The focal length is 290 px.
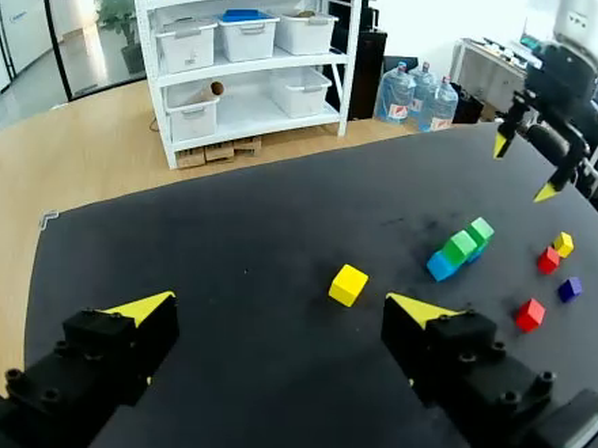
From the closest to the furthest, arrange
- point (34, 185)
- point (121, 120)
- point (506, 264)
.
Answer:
point (506, 264)
point (34, 185)
point (121, 120)

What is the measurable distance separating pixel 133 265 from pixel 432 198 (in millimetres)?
459

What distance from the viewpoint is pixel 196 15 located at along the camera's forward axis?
1.269m

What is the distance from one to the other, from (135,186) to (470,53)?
3.059 metres

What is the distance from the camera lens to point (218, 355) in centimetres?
26.5

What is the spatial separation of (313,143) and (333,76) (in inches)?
18.38

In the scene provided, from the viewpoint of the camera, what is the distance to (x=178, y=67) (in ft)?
3.719

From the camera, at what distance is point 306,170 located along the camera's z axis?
462 mm

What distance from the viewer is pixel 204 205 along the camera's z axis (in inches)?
15.50

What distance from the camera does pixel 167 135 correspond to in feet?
4.517

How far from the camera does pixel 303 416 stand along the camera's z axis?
231mm

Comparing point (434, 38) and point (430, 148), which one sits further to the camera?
point (434, 38)

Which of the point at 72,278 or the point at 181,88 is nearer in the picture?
the point at 72,278

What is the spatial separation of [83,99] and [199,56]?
2.045 meters

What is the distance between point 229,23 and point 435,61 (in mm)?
2002

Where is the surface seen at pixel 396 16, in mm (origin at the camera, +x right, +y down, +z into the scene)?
(809, -1599, 1726)

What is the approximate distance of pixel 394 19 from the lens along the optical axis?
5.717 feet

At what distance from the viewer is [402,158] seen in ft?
1.666

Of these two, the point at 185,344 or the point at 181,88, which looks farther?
the point at 181,88

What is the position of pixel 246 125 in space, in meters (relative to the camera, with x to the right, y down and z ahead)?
(-0.295, -0.558, 1.539)

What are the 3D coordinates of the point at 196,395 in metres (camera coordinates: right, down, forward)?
(-0.096, 0.173, 0.233)

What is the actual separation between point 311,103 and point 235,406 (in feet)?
5.415

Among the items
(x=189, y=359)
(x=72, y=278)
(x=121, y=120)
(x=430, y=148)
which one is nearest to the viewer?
(x=189, y=359)
